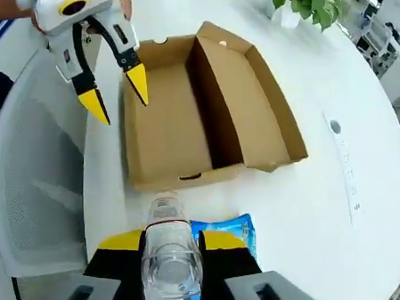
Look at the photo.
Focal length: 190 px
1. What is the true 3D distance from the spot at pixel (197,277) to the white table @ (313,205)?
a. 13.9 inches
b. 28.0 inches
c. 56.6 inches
a. 13.9 inches
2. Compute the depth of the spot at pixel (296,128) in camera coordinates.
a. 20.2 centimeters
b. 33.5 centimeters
b. 33.5 centimeters
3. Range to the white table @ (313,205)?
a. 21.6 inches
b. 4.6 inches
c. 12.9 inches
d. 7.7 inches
c. 12.9 inches
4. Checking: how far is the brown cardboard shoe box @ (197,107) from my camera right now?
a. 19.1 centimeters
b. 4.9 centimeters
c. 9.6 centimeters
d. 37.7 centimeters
d. 37.7 centimeters
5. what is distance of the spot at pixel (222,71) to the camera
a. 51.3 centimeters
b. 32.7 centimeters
b. 32.7 centimeters
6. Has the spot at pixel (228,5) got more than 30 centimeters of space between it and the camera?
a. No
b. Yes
b. Yes
